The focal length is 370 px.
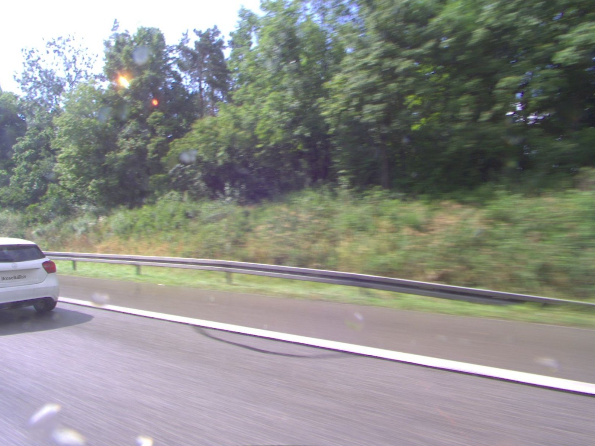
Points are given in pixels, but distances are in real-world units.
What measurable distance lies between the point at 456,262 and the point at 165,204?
51.3 ft

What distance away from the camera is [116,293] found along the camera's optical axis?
359 inches

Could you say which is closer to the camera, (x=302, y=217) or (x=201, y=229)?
(x=302, y=217)

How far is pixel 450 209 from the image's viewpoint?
500 inches

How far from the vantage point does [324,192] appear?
56.9 ft

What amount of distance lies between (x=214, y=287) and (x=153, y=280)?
248 cm

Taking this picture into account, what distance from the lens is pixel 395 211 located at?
12753 mm

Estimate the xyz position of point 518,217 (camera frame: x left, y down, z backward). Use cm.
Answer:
(-612, -13, -1053)

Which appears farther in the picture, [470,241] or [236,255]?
[236,255]

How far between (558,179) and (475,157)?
3.51 metres

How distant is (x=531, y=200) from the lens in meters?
12.7

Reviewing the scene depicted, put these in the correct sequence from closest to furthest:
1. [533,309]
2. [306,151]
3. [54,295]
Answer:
[54,295] < [533,309] < [306,151]

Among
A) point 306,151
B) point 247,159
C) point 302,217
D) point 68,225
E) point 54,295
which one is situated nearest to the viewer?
point 54,295

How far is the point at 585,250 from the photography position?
9407 millimetres

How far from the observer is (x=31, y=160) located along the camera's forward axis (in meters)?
29.8

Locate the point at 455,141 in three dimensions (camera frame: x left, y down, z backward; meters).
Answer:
(-5.27, -2.62, -12.59)

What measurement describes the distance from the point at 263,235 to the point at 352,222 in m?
3.52

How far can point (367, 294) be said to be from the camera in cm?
858

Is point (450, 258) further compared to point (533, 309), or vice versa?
point (450, 258)

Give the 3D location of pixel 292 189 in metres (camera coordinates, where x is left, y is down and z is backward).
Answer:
(0.27, -1.64, -18.91)

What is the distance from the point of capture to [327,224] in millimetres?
13679

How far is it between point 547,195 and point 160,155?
20440 mm

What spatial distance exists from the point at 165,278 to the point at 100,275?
10.1 ft
